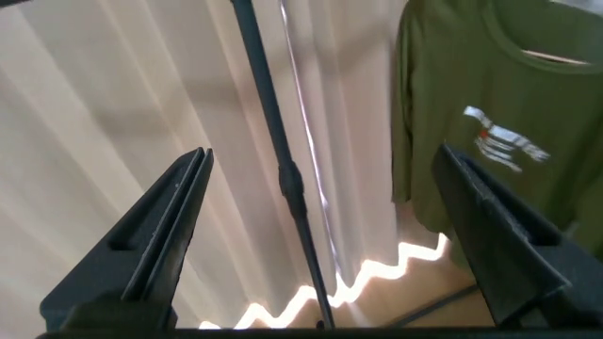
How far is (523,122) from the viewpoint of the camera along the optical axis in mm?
425

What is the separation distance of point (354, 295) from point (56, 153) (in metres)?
0.906

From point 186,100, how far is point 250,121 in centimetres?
12.0

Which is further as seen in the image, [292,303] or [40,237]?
[292,303]

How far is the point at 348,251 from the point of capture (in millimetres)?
874

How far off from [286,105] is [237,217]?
0.292 metres

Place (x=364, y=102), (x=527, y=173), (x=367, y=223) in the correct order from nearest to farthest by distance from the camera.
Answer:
(x=527, y=173), (x=364, y=102), (x=367, y=223)

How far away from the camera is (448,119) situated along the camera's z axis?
1.801 feet

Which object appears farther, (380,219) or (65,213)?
(380,219)

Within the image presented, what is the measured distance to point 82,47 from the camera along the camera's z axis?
0.447m

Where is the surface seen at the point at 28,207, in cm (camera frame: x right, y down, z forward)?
(-50.6, 7.3, 56.6)

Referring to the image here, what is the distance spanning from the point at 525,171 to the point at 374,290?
744mm

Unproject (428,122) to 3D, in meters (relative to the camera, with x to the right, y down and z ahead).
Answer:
(0.248, -0.089, 0.588)

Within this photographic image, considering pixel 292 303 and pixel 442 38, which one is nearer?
pixel 442 38

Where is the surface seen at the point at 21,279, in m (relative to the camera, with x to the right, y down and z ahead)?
(-0.605, 0.241, 0.659)

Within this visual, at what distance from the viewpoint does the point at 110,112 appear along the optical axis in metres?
0.508

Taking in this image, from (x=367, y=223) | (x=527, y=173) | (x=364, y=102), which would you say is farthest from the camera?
(x=367, y=223)

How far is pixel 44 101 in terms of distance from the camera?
470mm

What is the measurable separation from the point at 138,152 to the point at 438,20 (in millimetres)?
556

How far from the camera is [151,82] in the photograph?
49.8 centimetres

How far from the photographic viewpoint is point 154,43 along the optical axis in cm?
46.8

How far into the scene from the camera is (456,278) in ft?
3.441

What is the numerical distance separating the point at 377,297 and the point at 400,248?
192 mm
